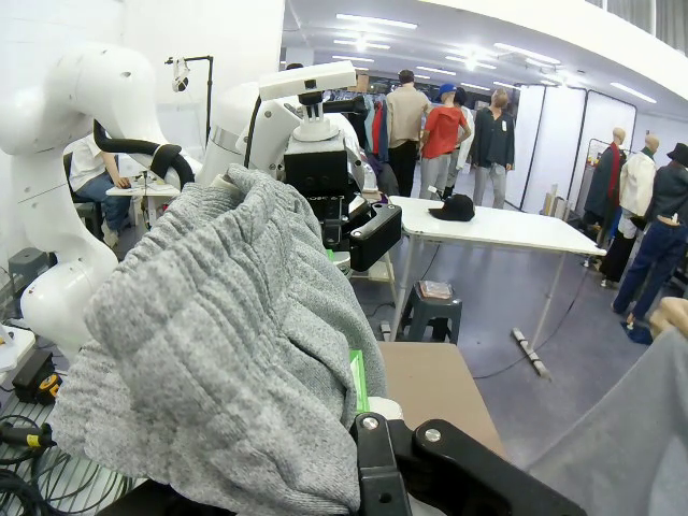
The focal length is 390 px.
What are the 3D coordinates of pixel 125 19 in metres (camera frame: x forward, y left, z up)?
(3.101, 2.349, 2.701)

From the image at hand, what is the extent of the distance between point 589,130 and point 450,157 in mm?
2411

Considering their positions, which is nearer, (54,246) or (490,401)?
(54,246)

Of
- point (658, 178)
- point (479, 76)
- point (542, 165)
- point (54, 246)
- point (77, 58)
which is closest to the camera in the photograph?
point (77, 58)

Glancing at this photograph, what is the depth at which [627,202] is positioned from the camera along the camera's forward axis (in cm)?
308.7

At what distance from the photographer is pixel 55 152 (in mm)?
537

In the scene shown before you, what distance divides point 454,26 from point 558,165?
2.431 m

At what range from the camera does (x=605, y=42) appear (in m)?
3.250

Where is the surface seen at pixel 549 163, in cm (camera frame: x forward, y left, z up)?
(508.6, -304.6, 158.5)

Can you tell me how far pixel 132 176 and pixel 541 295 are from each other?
3333 mm

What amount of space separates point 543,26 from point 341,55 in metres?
3.911

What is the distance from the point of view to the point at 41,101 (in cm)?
45.3

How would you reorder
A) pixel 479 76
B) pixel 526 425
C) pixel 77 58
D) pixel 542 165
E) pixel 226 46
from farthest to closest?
pixel 479 76 > pixel 542 165 > pixel 226 46 > pixel 526 425 > pixel 77 58

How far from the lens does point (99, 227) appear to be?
8.799 feet

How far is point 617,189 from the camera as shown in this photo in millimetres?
3322

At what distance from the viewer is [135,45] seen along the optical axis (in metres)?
3.241

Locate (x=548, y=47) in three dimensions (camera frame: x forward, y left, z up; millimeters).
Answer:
(3933, -2619, 2854)

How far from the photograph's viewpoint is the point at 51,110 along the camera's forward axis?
0.467 m

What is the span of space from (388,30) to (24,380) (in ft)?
19.513

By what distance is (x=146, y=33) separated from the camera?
320.9 cm

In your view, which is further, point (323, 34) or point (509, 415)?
point (323, 34)

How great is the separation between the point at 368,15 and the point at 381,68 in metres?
1.965
